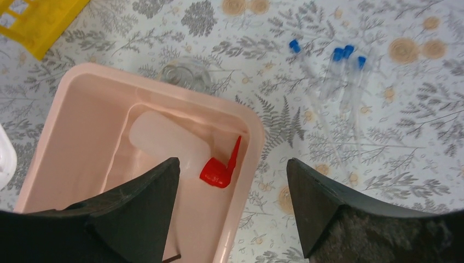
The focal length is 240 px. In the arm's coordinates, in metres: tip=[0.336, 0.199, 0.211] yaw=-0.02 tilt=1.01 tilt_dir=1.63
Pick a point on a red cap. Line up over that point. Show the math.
Red cap: pixel (216, 173)
Spot straight below the gripper: (243, 163)
Gap right in the picture ≈ -0.047 m
Gap up in the picture ≈ -0.013 m
Picture right, in the arm's axes = (cos(yaw), sin(yaw)) = (cos(-0.02), sin(-0.02)) = (1.000, -0.020)
Picture up, in the arm's axes = (-sin(yaw), cos(yaw)) = (0.020, 1.000)
Move = gap right · picture right + gap up · picture up = -0.047 · (1.000, -0.020) + (-0.013) · (0.020, 1.000) = (-0.047, -0.012) m
Goal = tip + move = (0.336, 0.199) + (-0.047, -0.012) = (0.289, 0.187) m
Distance to move = √((-0.047)² + (-0.012)²) = 0.049 m
Lined up to begin with (within 0.02 m)? 0.049 ≥ 0.02, so no
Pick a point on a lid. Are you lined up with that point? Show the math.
Lid: pixel (9, 158)
Spot straight below the gripper: (243, 163)
Gap right in the picture ≈ -0.204 m
Gap up in the picture ≈ 0.006 m
Picture right, in the arm's axes = (cos(yaw), sin(yaw)) = (cos(-0.02), sin(-0.02)) = (1.000, -0.020)
Picture up, in the arm's axes = (-sin(yaw), cos(yaw)) = (0.020, 1.000)
Move = gap right · picture right + gap up · picture up = -0.204 · (1.000, -0.020) + 0.006 · (0.020, 1.000) = (-0.204, 0.010) m
Goal = tip + move = (0.336, 0.199) + (-0.204, 0.010) = (0.132, 0.209) m
Distance to move = √((-0.204)² + 0.010²) = 0.204 m
Lined up (within 0.02 m)? 0.204 ≥ 0.02, so no
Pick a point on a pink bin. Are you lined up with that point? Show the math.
Pink bin: pixel (103, 97)
Spot straight below the gripper: (243, 163)
Gap right in the picture ≈ -0.173 m
Gap up in the picture ≈ 0.081 m
Picture right, in the arm's axes = (cos(yaw), sin(yaw)) = (cos(-0.02), sin(-0.02)) = (1.000, -0.020)
Picture up, in the arm's axes = (-sin(yaw), cos(yaw)) = (0.020, 1.000)
Move = gap right · picture right + gap up · picture up = -0.173 · (1.000, -0.020) + 0.081 · (0.020, 1.000) = (-0.171, 0.084) m
Goal = tip + move = (0.336, 0.199) + (-0.171, 0.084) = (0.165, 0.283) m
Distance to move = √((-0.171)² + 0.084²) = 0.191 m
Lined up (within 0.02 m)? 0.191 ≥ 0.02, so no
